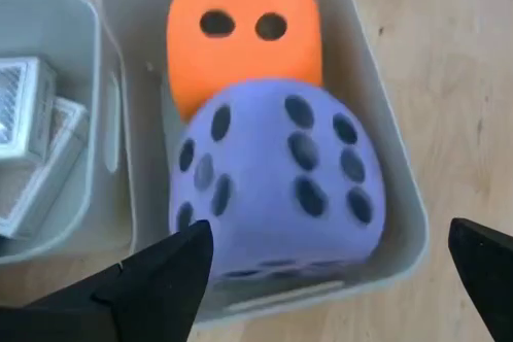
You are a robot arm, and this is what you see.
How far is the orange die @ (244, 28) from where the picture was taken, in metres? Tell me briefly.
It's about 0.169 meters away.

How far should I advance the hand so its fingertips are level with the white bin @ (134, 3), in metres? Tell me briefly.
The white bin @ (134, 3) is 0.110 meters ahead.

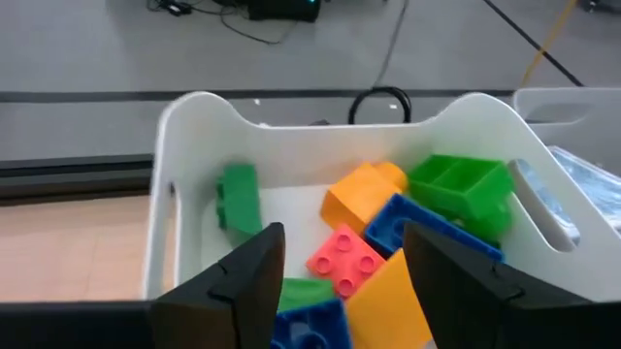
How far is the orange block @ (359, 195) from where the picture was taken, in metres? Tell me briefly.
It's about 0.190 meters away.

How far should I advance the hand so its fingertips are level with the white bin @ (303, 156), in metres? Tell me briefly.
The white bin @ (303, 156) is 0.101 meters ahead.

